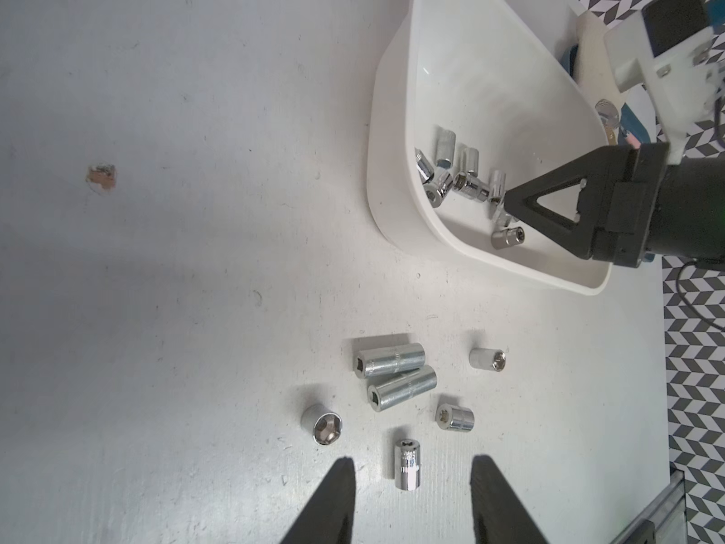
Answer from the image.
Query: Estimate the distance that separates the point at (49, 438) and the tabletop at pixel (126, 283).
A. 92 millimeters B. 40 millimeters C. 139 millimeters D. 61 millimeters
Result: D
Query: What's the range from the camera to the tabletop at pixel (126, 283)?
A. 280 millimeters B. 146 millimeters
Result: B
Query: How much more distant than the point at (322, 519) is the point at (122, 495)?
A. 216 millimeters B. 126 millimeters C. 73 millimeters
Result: C
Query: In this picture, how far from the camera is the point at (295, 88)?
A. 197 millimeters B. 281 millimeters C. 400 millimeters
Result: A
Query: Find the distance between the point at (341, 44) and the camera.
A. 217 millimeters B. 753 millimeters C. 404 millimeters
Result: A
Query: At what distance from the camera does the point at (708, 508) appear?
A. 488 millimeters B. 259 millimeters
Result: A
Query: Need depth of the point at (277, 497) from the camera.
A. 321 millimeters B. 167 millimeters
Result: B
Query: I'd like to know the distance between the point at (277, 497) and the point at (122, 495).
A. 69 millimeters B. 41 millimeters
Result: A
